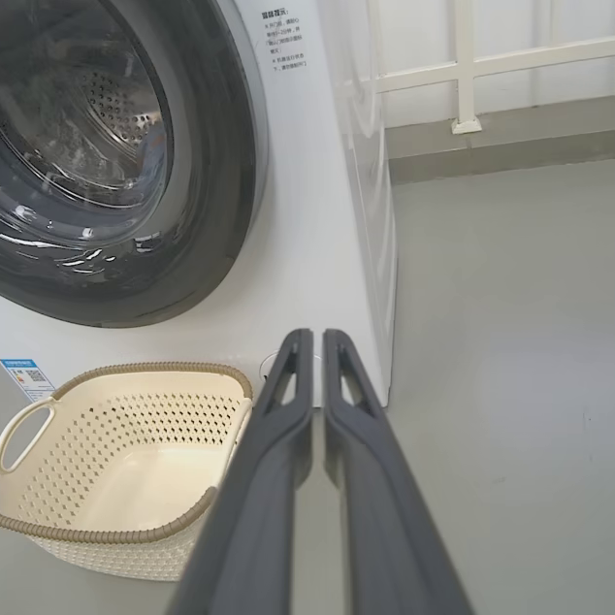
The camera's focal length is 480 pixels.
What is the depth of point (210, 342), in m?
0.59
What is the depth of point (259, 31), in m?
0.38
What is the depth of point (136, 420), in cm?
64.5
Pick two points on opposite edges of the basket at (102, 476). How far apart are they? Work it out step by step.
Actual size ≈ 22.8 cm
Endpoints: (68, 560), (149, 364)
Apparent size = √((149 - 68)² + (560 - 364)²) = 212 px
